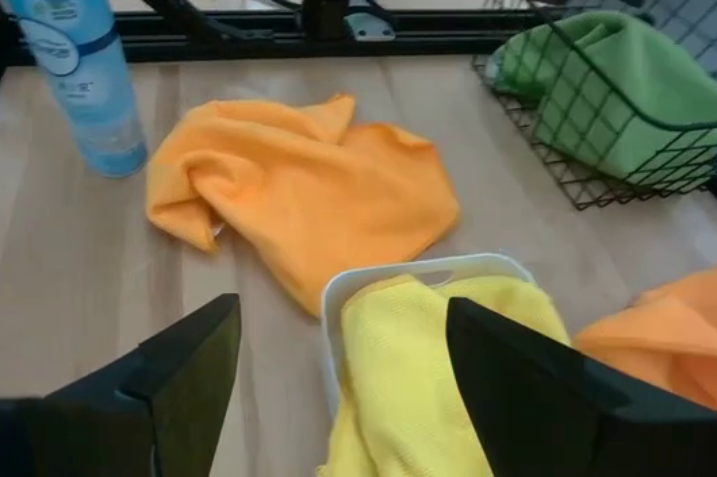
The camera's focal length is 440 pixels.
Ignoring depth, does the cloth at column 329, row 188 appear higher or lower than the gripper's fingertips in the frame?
Higher.
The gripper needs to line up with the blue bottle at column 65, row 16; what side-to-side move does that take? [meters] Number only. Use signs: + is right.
-0.162
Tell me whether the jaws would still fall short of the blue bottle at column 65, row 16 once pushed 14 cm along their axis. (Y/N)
Y.
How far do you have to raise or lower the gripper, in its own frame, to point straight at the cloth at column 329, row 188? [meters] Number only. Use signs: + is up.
-0.039
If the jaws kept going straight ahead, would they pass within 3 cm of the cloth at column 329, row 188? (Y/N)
N.
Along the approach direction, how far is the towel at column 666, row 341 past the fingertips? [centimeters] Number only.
15.0
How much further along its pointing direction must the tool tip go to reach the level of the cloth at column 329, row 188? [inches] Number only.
10.8
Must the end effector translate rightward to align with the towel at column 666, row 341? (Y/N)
Y.
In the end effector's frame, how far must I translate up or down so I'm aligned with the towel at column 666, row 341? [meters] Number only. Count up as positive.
-0.111
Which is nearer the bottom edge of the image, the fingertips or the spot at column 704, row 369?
The spot at column 704, row 369.
